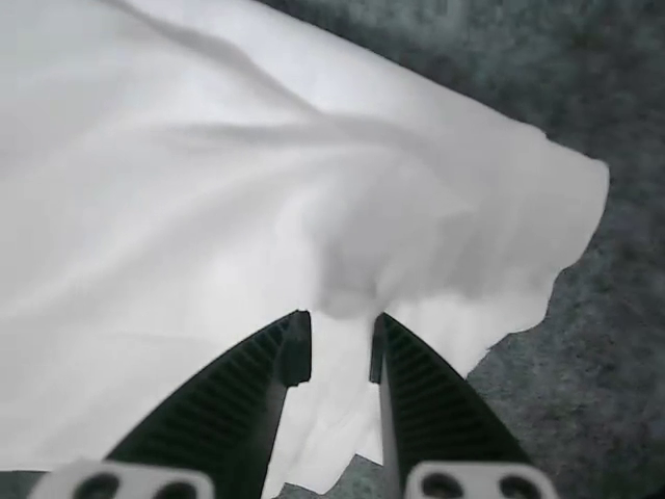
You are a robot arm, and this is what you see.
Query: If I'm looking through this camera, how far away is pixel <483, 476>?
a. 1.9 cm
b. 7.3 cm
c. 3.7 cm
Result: b
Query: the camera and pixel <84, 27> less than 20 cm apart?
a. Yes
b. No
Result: a
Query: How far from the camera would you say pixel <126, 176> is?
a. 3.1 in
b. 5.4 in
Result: b
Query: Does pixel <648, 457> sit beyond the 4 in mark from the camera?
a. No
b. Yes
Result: b
